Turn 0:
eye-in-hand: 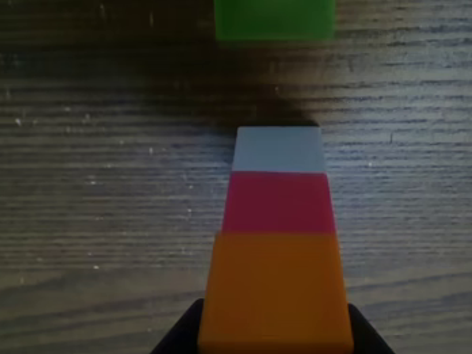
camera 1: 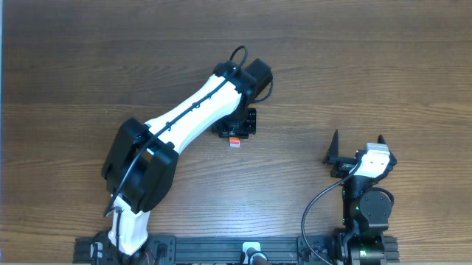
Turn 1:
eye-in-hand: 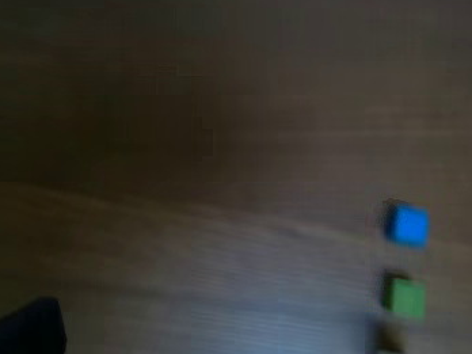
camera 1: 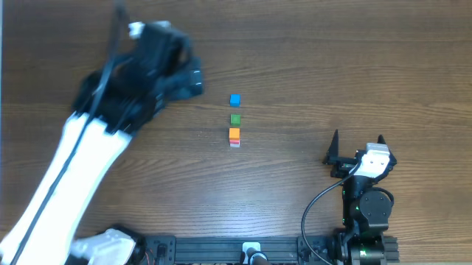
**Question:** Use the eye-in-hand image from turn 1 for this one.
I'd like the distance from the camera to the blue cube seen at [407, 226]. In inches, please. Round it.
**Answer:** 15 inches

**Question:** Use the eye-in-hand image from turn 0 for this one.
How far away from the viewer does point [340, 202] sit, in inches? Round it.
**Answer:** 6 inches

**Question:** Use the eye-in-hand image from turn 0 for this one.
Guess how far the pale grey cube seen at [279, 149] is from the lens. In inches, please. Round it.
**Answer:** 5 inches

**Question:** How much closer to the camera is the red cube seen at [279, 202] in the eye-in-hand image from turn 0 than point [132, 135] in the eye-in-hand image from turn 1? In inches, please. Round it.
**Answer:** 12 inches

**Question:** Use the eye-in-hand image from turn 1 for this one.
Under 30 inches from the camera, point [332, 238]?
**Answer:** yes

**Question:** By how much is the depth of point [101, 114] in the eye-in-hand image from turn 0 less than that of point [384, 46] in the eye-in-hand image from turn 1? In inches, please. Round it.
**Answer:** 12 inches

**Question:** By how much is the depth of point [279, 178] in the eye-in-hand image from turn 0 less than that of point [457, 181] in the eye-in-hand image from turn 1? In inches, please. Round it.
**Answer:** 12 inches

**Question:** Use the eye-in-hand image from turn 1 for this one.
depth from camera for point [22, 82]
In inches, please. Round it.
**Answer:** 16 inches

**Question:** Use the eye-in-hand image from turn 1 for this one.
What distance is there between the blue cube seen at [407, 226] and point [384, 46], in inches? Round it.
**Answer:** 7 inches

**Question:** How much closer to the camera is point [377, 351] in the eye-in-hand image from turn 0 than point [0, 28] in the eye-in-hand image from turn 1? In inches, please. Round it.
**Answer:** 14 inches

